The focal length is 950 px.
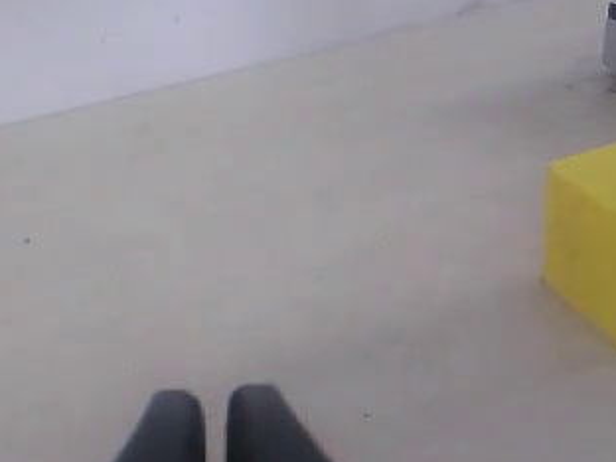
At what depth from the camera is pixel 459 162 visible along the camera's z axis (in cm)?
54.6

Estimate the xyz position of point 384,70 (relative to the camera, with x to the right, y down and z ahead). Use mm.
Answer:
(51, -110, 661)

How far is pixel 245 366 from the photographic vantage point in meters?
0.41

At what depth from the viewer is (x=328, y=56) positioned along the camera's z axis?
68.9 centimetres

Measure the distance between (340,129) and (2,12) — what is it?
9.35 inches

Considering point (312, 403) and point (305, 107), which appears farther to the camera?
point (305, 107)

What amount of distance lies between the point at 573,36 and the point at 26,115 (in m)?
0.38

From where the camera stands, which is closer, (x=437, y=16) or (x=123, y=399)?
(x=123, y=399)

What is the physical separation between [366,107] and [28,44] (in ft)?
0.76

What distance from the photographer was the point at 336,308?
17.39 inches

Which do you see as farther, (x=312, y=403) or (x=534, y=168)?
(x=534, y=168)

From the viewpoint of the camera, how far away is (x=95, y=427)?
0.39 meters

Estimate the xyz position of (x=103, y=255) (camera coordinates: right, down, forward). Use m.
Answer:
(-0.108, 0.013, 0.494)

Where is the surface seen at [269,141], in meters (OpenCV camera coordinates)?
(-0.024, -0.056, 0.588)

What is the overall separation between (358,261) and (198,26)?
0.896 ft

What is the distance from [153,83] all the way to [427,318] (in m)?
0.33

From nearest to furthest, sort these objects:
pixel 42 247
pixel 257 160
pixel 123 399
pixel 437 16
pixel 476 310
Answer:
1. pixel 123 399
2. pixel 476 310
3. pixel 42 247
4. pixel 257 160
5. pixel 437 16

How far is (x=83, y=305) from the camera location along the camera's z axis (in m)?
0.46

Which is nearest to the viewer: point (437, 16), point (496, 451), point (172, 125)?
point (496, 451)

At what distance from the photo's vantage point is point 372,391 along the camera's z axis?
0.40 m

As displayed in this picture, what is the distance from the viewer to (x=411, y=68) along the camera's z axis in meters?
0.66

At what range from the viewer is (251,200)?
1.737 ft

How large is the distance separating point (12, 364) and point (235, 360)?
10.3 centimetres
